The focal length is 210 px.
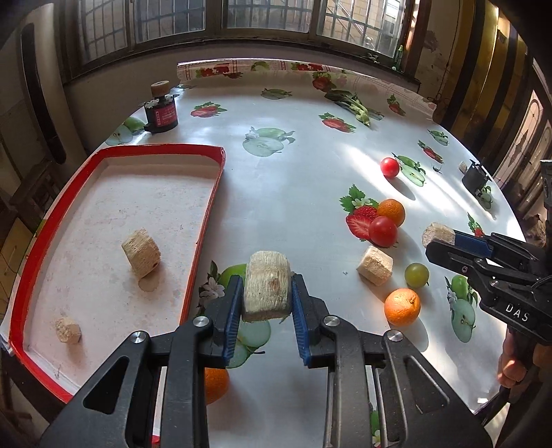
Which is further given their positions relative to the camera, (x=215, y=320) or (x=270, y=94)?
(x=270, y=94)

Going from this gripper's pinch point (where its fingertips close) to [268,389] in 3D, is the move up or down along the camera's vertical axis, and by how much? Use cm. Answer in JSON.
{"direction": "down", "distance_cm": 8.6}

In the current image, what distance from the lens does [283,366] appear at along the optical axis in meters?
0.136

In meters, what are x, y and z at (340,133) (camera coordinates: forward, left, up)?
(0.356, -0.142, 0.175)

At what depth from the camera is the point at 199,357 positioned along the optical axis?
6.3 cm

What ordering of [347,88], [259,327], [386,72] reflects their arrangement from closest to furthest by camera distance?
[259,327] → [347,88] → [386,72]

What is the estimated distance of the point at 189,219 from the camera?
8.21 inches

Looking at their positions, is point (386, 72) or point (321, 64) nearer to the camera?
point (321, 64)

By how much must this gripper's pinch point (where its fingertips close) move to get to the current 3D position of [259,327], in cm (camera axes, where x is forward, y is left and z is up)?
(2.3, 0.4, -4.5)

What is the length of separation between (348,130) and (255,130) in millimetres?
187

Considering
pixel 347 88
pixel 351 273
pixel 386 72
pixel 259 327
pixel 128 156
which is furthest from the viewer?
pixel 386 72

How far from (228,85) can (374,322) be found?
24.18 inches

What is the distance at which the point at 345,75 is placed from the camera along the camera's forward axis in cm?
49.2

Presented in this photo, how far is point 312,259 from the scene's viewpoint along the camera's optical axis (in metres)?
0.194

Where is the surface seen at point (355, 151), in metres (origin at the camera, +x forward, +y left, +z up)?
(0.321, -0.153, 0.126)

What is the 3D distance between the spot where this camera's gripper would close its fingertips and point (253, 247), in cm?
7.0

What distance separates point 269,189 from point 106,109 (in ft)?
6.113

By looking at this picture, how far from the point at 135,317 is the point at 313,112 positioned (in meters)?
0.471

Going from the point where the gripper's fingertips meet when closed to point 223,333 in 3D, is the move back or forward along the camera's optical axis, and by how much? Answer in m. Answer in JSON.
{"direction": "back", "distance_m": 0.055}

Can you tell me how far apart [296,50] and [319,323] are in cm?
140.3

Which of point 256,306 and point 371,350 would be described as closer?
point 371,350

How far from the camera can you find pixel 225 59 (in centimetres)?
41.9

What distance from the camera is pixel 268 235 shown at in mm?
207

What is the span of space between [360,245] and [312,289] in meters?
0.076

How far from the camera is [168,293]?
0.524 ft

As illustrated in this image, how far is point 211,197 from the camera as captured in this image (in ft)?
0.637

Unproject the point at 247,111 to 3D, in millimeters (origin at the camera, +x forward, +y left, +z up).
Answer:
(384, 36, 232)
